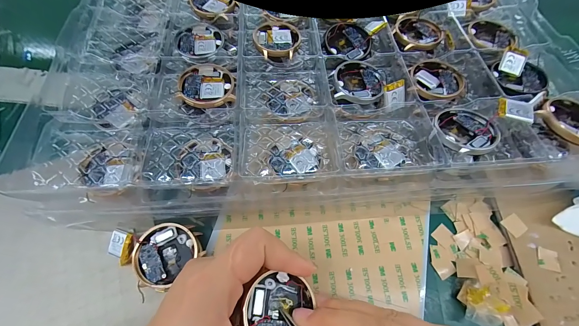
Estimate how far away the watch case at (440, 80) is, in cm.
23.3
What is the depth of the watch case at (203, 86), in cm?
22.3
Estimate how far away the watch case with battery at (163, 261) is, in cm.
19.8
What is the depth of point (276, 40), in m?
0.248
